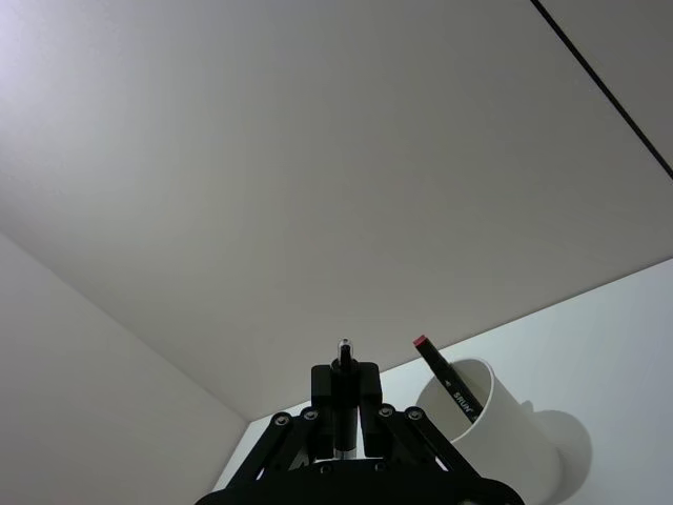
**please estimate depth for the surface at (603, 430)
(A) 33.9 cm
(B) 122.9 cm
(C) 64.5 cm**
(A)

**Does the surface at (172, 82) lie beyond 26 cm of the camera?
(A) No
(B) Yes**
(B)

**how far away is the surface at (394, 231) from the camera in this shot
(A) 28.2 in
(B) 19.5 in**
(B)

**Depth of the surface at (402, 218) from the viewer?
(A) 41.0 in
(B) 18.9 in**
(B)

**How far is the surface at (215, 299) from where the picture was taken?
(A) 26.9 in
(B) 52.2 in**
(A)

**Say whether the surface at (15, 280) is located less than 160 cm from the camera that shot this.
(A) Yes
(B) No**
(A)

